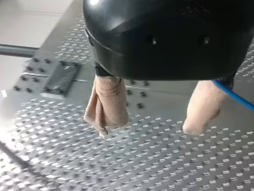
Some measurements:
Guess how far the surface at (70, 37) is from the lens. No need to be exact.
63 cm

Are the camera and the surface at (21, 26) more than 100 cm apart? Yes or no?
yes

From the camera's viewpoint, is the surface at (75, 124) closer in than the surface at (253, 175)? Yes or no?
no

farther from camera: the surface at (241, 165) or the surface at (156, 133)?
the surface at (156, 133)

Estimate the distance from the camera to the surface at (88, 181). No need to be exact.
39 cm

